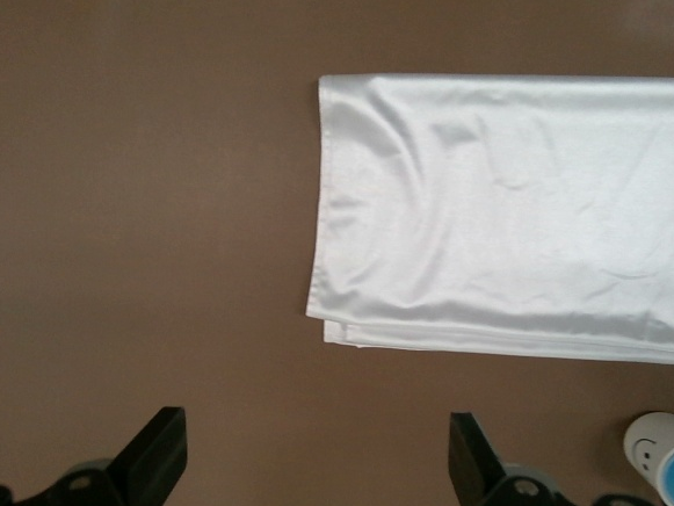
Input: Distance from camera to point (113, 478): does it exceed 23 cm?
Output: No
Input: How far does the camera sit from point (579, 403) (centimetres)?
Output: 58.2 cm
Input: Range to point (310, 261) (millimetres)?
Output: 607 mm
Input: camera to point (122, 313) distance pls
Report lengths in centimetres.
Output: 64.2 cm
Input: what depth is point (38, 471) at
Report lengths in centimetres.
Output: 67.5 cm
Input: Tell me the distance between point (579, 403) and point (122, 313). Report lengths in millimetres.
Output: 640 mm
